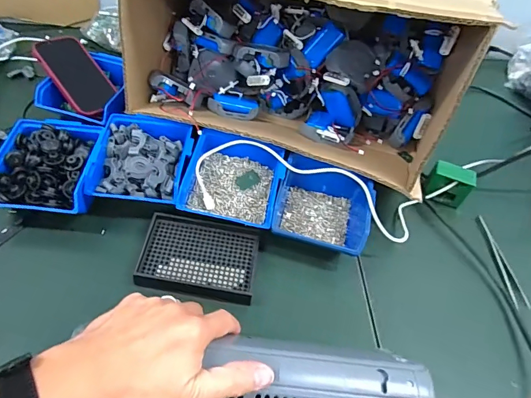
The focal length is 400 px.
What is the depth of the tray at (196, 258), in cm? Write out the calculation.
Edges: (142, 248), (254, 269)
True span ≈ 13.5 cm
Span in pixels = √((254 - 142)² + (269 - 248)²) = 114 px
Distance = focal length × true span / span in pixels = 400 × 13.5 / 114 = 47.4 cm
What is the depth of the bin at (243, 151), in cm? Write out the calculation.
Edges: (186, 167), (276, 193)
True span ≈ 12.2 cm
Span in pixels = √((276 - 186)² + (193 - 167)²) = 94 px
Distance = focal length × true span / span in pixels = 400 × 12.2 / 94 = 51.9 cm
